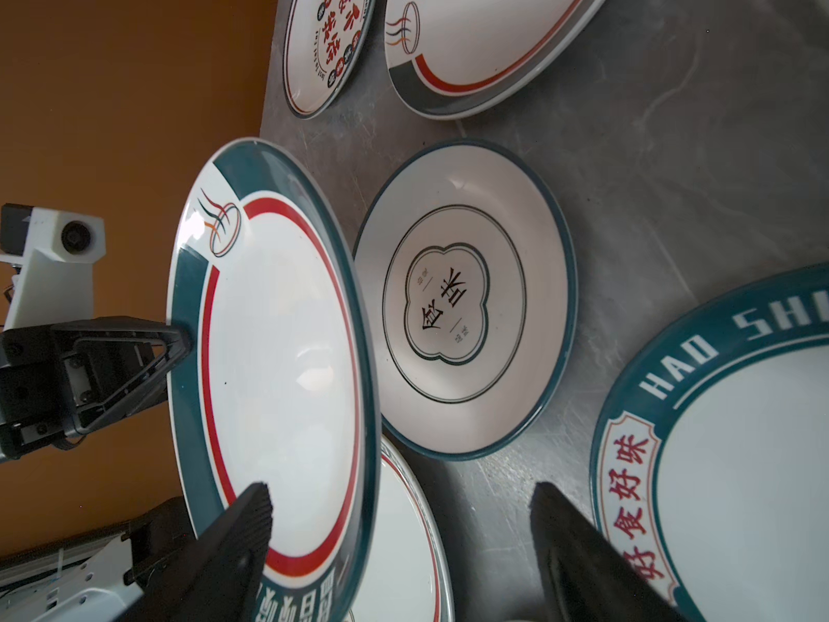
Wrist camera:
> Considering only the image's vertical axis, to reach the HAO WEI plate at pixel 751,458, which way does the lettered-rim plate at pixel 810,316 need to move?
down
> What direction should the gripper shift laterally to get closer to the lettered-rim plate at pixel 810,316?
right
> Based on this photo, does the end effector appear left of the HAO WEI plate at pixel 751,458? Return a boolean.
True
